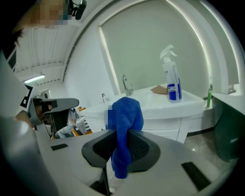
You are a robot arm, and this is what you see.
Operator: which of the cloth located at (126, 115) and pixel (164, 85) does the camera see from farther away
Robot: Pixel (164, 85)
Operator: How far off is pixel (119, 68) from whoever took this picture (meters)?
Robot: Around 0.849 meters
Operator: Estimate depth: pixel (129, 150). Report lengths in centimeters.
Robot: Around 8.5 centimeters
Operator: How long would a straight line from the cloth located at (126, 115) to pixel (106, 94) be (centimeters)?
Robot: Around 98.4 centimeters
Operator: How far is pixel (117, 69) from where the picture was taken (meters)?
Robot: Around 0.877 meters
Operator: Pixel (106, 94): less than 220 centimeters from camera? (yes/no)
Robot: Yes
